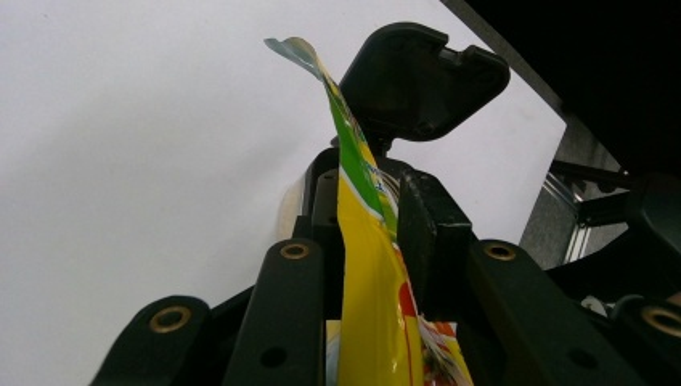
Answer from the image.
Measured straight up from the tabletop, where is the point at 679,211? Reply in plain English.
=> Measured up from the tabletop, the point at 679,211 is at 6.7 cm.
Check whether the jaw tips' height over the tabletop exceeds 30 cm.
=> no
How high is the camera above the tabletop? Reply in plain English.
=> The camera is 26.0 cm above the tabletop.
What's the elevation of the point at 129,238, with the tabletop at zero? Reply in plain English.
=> Relative to the tabletop, the height of the point at 129,238 is 0.0 cm.
